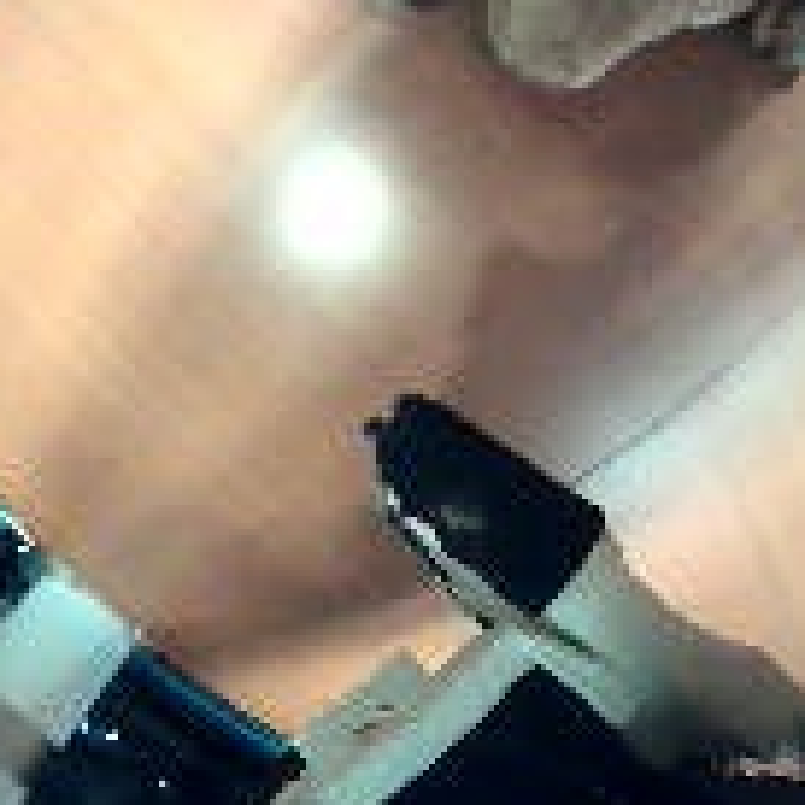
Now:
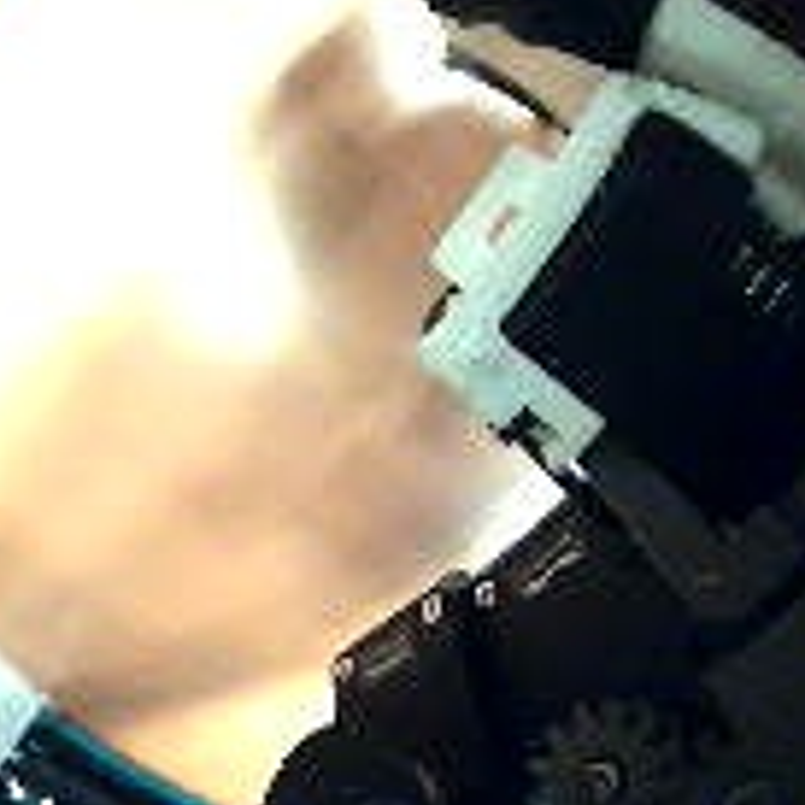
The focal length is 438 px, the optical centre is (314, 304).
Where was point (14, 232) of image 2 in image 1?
[137, 55]
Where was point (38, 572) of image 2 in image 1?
[143, 490]
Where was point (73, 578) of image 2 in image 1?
[188, 495]
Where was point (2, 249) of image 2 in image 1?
[120, 79]
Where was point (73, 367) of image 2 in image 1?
[211, 213]
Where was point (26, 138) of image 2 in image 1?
out of view
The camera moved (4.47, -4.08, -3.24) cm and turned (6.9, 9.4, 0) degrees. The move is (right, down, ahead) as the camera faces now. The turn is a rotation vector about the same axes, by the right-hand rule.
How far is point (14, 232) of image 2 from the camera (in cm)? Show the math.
Same point in image 1: (137, 55)
Lens distortion: too large to triangulate
Depth: about 16.7 cm
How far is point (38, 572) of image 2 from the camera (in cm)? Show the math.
Same point in image 1: (143, 490)
Lens distortion: too large to triangulate
Depth: about 20.0 cm
